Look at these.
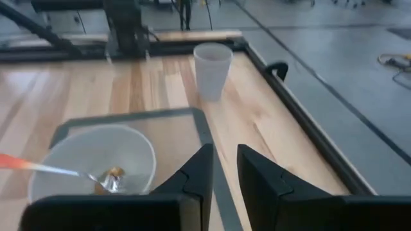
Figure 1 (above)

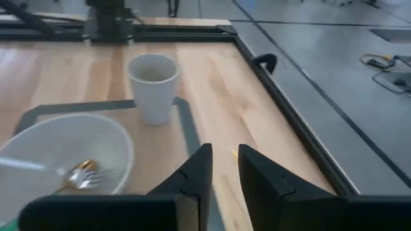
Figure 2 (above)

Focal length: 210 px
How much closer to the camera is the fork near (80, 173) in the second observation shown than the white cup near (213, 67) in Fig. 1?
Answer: 0.147 m
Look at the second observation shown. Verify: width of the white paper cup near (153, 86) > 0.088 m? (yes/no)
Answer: No
